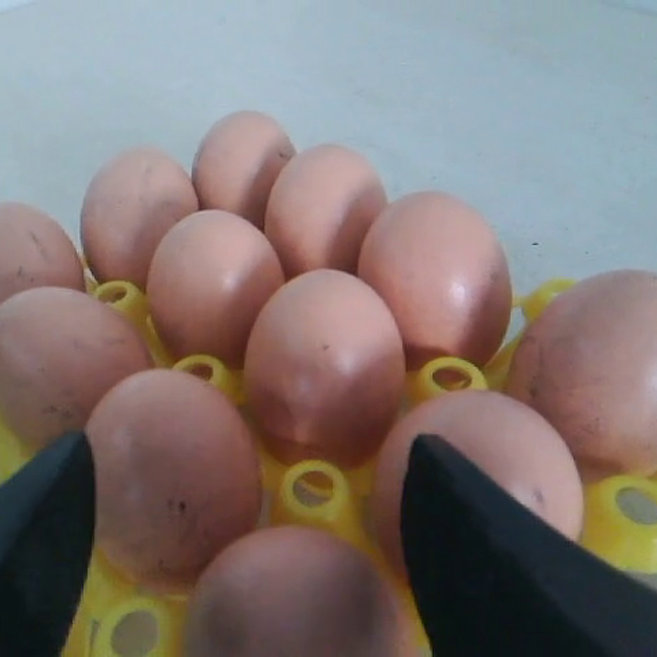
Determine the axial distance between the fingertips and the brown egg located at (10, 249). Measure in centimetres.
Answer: 9.8 centimetres in the pointing direction.
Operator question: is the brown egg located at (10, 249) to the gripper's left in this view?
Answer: yes
